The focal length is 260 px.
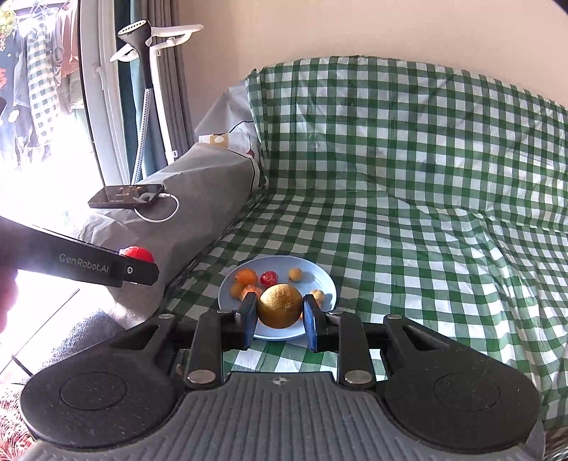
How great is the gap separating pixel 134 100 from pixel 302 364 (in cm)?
106.7

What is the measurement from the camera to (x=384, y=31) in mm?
607

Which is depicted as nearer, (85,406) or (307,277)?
(85,406)

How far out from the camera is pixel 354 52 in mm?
681

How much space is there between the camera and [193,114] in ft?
3.413

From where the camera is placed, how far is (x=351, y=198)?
0.725 metres

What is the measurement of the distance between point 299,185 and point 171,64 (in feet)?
2.538

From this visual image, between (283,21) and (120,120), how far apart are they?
784 millimetres

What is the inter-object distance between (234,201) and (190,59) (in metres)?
0.787

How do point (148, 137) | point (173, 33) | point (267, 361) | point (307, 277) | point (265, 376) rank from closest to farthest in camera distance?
point (265, 376) < point (267, 361) < point (307, 277) < point (173, 33) < point (148, 137)

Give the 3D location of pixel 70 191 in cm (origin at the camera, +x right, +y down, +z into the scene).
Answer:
(-109.1, -25.0, 103.1)

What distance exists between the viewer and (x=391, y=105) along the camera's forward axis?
0.635m

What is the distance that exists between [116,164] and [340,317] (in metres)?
1.292

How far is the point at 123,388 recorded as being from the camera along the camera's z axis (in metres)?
0.046

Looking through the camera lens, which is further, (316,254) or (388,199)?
(388,199)

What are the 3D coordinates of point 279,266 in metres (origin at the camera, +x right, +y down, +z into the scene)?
(-0.006, 0.050, 0.506)

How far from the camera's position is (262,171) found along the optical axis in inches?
29.80

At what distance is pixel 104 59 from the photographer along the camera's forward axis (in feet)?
2.247

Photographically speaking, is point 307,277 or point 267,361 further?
point 307,277

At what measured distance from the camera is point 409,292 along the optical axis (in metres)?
0.445

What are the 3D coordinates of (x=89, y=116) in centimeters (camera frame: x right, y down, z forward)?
(-84.6, -54.1, 84.2)

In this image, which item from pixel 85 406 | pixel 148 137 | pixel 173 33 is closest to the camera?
pixel 85 406

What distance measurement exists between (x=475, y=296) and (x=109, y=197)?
73.3 centimetres
